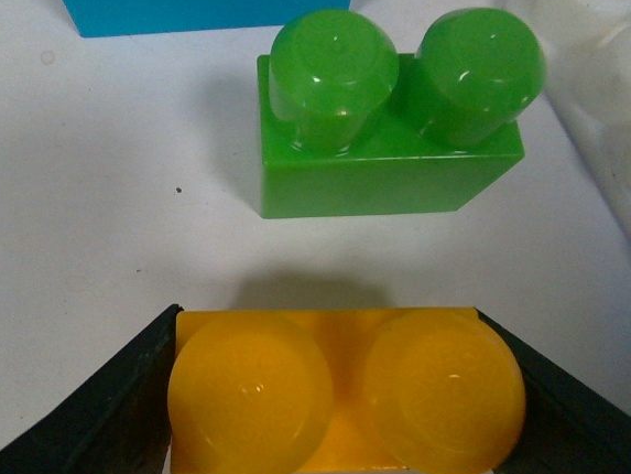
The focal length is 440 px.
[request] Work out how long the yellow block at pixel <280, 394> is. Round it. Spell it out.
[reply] Six centimetres
